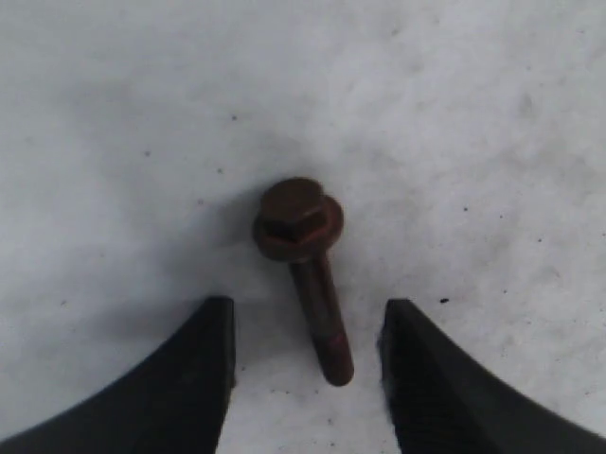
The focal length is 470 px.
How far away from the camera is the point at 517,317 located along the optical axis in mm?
163

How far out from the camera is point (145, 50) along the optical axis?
0.081m

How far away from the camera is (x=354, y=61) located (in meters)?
0.094

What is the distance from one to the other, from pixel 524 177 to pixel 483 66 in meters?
0.038

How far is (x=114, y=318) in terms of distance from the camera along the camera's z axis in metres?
0.108

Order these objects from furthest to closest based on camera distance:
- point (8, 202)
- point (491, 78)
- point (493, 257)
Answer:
point (493, 257) > point (491, 78) > point (8, 202)

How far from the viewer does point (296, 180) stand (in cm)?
10.1

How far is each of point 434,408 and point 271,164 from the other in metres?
0.056

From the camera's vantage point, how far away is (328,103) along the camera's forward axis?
9.7 centimetres

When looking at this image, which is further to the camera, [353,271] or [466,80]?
[353,271]

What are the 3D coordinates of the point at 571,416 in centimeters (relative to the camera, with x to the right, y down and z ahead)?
(12.7, 10.0, 22.4)

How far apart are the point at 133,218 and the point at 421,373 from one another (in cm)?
6.5

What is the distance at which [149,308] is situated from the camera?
0.360 feet

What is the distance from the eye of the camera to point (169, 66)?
83 mm

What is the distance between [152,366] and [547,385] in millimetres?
180

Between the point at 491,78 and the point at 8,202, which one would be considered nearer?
the point at 8,202

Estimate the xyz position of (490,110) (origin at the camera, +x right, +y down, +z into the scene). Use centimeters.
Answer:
(4.5, -2.3, 11.2)

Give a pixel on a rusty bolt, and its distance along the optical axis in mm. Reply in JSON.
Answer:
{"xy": [303, 260], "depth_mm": 98}
